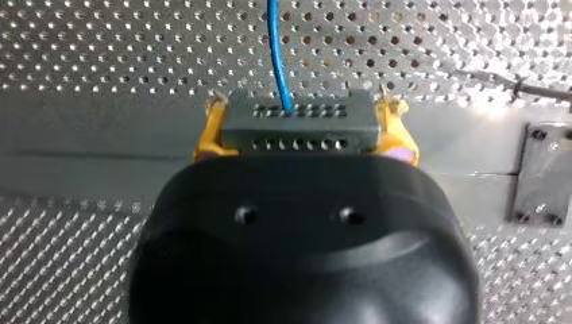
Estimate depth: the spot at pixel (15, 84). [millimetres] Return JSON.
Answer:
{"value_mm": 419}
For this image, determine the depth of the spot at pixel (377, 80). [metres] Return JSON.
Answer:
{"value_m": 0.379}
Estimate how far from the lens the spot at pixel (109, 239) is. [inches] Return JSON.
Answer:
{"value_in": 18.0}
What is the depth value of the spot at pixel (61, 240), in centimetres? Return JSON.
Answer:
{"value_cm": 46.5}
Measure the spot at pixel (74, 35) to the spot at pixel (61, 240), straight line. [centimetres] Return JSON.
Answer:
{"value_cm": 22.9}
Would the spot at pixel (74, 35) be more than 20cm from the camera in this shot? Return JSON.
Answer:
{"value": true}
